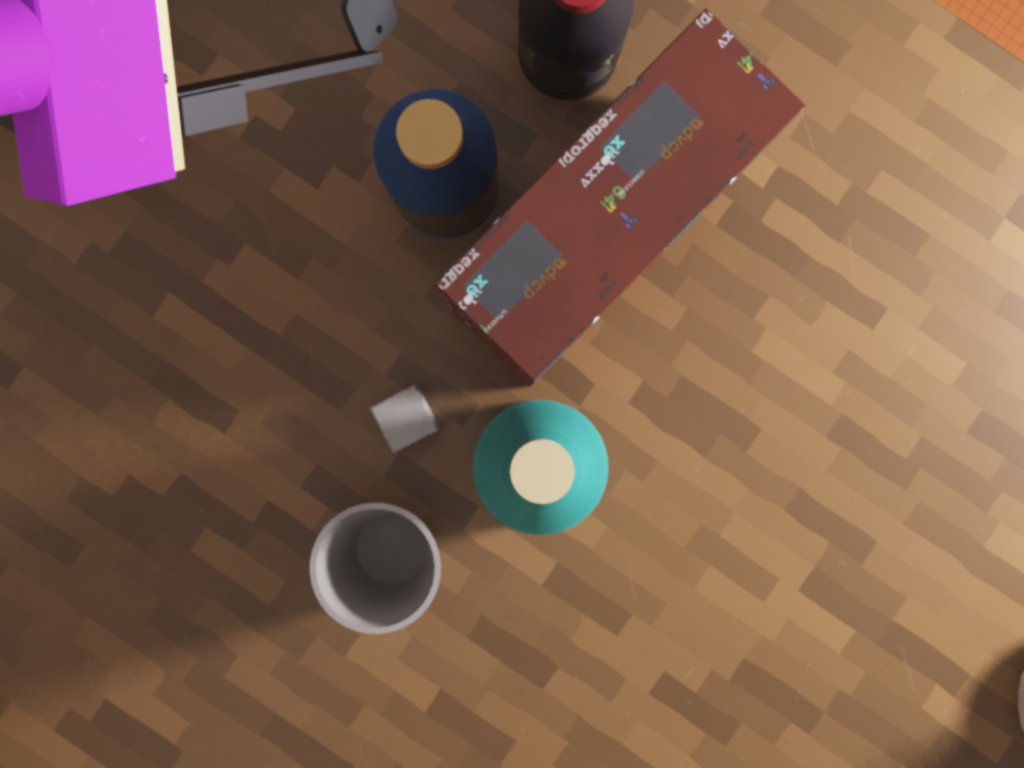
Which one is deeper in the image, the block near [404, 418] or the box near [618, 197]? the block
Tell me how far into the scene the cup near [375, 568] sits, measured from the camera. 34.3 inches
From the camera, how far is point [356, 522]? 32.6 inches
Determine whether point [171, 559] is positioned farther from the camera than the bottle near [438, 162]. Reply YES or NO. YES
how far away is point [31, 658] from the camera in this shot 34.4 inches
